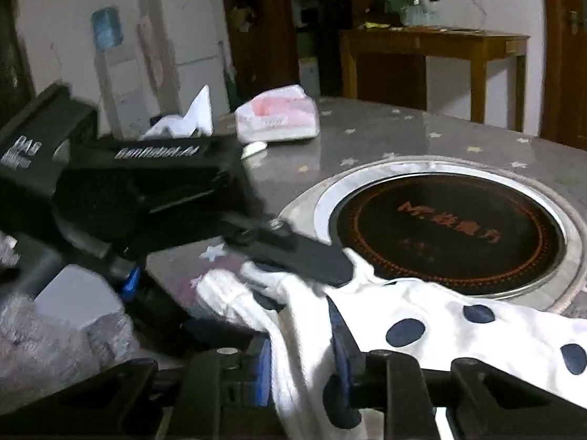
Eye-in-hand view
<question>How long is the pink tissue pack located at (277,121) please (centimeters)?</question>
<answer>12.0 centimeters.</answer>
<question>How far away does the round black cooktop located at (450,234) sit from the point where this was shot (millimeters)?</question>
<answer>336 millimeters.</answer>
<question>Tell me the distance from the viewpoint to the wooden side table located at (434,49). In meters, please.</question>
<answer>1.423 meters.</answer>
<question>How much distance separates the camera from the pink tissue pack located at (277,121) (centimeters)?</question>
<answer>53.8 centimeters.</answer>
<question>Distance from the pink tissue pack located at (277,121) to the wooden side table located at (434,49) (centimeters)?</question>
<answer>123.3 centimeters.</answer>
